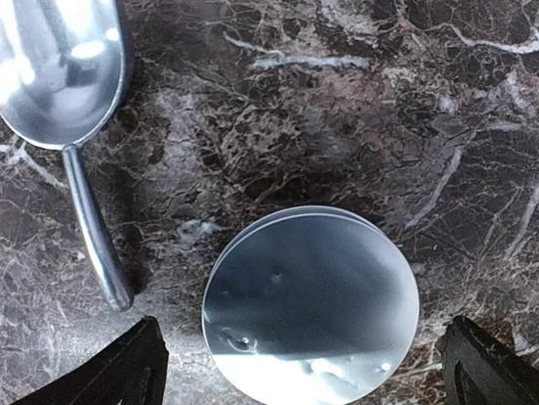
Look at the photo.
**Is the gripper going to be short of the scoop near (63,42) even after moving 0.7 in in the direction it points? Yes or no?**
yes

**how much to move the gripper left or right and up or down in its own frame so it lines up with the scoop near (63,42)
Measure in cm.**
left by 8.1; up by 8.8

